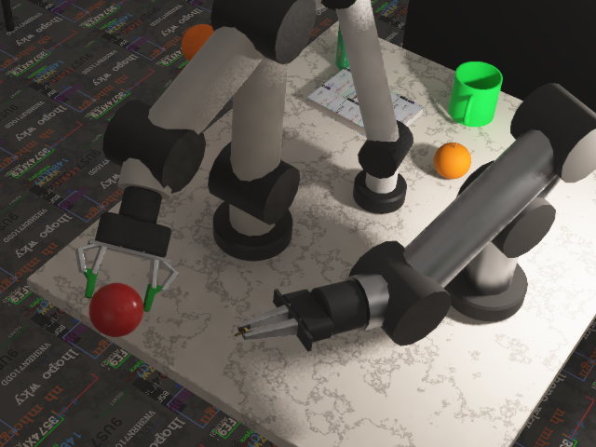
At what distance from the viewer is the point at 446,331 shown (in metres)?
1.694

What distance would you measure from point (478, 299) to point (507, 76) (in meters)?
0.997

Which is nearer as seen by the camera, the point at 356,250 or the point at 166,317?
the point at 166,317

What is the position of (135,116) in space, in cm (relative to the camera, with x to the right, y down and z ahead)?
(-23.5, -15.4, 154.1)

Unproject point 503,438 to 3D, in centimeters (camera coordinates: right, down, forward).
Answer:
(30.0, 31.4, 155.9)

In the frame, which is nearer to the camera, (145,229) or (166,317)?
(145,229)

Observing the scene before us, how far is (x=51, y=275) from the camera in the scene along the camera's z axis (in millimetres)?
1733

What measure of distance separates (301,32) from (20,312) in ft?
5.008

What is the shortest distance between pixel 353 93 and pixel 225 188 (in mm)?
472

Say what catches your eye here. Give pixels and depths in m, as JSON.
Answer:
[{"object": "mug", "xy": [475, 101], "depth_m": 2.006}]

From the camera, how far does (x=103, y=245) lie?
59.88 inches

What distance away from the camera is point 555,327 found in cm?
171.2

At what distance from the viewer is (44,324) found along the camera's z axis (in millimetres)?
2736

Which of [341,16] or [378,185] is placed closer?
[341,16]

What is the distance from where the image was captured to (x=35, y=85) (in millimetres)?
3410

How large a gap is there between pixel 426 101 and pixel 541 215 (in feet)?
1.901

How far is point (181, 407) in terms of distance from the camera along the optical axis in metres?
2.581

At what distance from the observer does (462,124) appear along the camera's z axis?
205.3cm
